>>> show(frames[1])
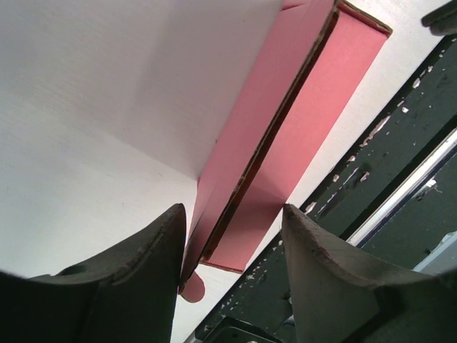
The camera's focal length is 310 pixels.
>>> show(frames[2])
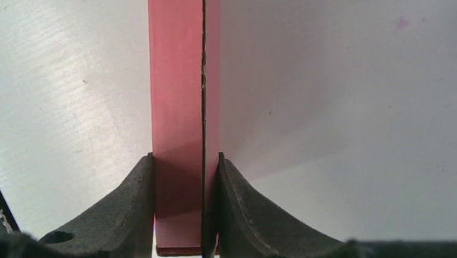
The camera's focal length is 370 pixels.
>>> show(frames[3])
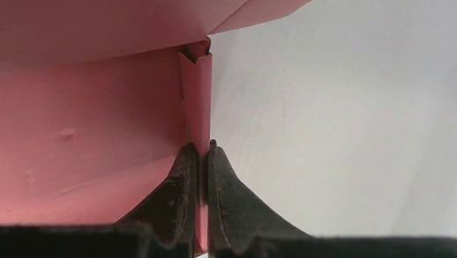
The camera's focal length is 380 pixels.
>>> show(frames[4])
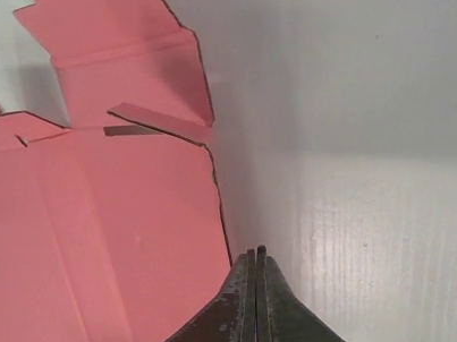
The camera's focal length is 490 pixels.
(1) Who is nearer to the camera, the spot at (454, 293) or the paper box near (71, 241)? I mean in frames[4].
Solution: the spot at (454, 293)
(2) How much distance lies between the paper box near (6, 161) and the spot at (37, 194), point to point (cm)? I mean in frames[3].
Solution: about 1.8 cm
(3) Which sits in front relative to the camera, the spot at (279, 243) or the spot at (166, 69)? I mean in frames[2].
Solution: the spot at (279, 243)
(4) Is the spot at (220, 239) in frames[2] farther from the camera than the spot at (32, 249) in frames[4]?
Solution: no
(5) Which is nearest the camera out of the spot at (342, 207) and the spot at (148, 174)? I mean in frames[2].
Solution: the spot at (148, 174)
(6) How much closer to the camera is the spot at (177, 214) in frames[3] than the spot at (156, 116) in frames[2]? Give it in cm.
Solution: 5.1 cm
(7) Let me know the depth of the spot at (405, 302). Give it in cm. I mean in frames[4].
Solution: about 19.6 cm
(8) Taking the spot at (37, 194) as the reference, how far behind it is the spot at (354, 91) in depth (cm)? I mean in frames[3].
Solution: about 7.2 cm
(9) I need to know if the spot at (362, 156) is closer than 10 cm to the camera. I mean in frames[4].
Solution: no
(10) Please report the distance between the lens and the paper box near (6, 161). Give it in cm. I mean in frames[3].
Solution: about 12.2 cm
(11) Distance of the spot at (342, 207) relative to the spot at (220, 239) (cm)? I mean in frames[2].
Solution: about 12.0 cm
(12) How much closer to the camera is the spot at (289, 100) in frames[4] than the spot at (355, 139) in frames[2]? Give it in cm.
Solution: 3.1 cm
